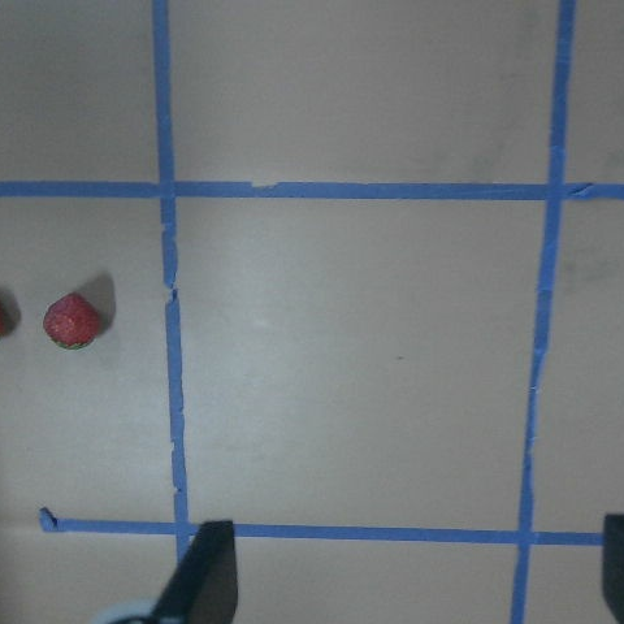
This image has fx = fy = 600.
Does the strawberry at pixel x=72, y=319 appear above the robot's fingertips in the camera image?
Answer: Yes.
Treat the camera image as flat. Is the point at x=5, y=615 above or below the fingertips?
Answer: The point at x=5, y=615 appears below the fingertips in the camera image.
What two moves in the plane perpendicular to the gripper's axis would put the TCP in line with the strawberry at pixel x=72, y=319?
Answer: It's 20.0 cm left and 3.2 cm up in the gripper's frame.
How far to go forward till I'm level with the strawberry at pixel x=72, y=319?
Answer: About 21.7 cm.
